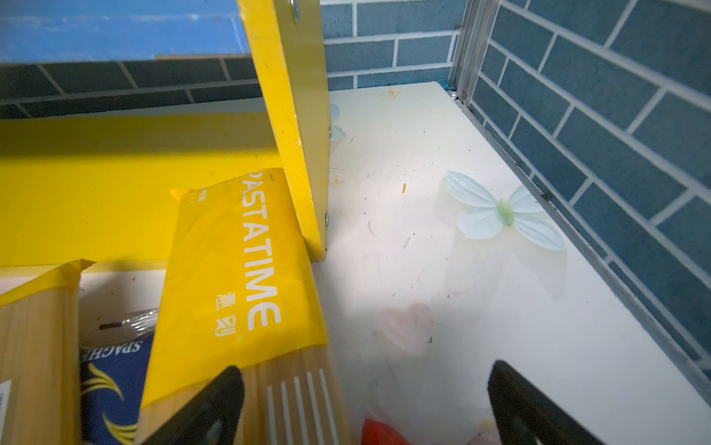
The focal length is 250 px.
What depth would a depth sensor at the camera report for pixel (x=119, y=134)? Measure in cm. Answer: 28.2 centimetres
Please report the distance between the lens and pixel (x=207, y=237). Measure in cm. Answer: 16.4 centimetres
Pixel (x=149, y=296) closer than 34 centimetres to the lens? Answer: yes
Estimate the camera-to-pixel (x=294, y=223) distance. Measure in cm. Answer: 17.1 centimetres
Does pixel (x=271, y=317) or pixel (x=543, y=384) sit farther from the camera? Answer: pixel (x=543, y=384)
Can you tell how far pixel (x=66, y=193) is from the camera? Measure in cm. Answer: 22.6 centimetres
